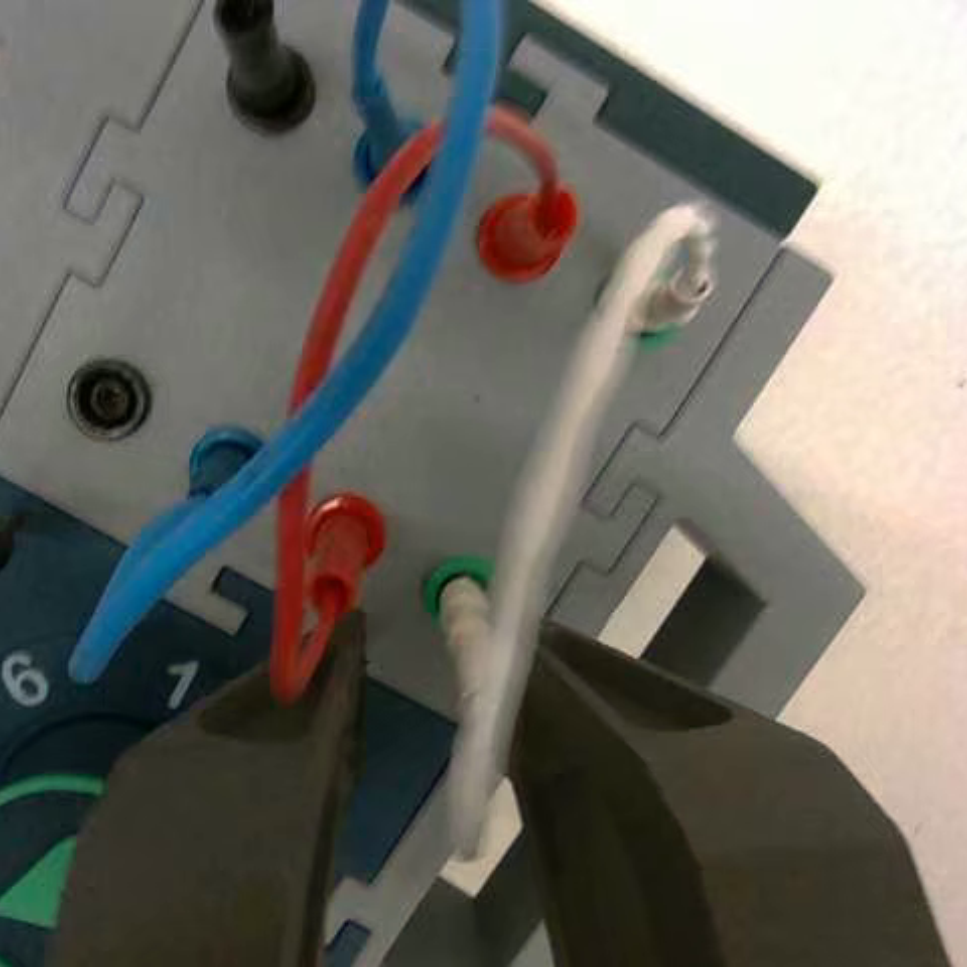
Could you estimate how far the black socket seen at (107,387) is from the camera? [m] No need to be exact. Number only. 0.14
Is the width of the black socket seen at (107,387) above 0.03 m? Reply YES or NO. NO
